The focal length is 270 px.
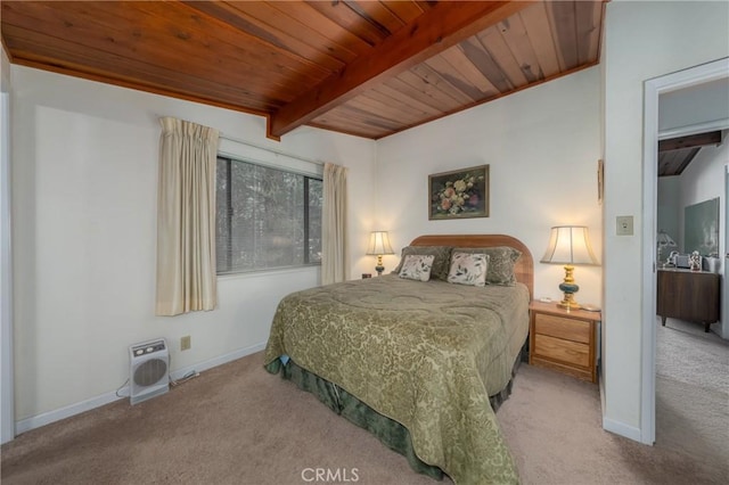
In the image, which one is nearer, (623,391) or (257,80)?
(623,391)

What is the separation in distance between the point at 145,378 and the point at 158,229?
115 cm

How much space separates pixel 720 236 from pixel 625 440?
306cm

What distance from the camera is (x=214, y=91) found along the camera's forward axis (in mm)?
2410

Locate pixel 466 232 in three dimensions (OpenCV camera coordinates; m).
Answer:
(1.23, -0.12, 3.26)

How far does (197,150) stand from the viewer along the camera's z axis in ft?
7.96

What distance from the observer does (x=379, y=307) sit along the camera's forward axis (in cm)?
178

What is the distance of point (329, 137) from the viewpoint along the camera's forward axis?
144 inches

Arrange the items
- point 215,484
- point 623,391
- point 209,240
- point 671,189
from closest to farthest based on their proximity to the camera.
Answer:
1. point 215,484
2. point 623,391
3. point 209,240
4. point 671,189

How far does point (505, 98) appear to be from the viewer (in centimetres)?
294

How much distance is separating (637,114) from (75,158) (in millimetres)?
3624

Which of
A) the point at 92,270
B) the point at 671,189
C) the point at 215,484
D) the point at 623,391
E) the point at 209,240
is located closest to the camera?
the point at 215,484

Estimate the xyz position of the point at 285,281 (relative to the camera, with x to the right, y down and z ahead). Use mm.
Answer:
(-935, 464, 3201)

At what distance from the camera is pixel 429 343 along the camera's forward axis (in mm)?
1347

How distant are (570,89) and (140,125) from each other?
149 inches

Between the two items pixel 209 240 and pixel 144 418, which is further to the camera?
pixel 209 240

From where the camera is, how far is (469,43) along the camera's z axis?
2064 mm

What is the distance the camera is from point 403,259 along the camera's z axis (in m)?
3.30

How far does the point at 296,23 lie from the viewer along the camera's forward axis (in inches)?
67.1

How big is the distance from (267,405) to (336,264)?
1.85 m

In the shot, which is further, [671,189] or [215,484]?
[671,189]

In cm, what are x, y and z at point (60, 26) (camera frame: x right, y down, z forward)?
(-175, -125, 156)

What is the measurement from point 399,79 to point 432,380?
2519 mm
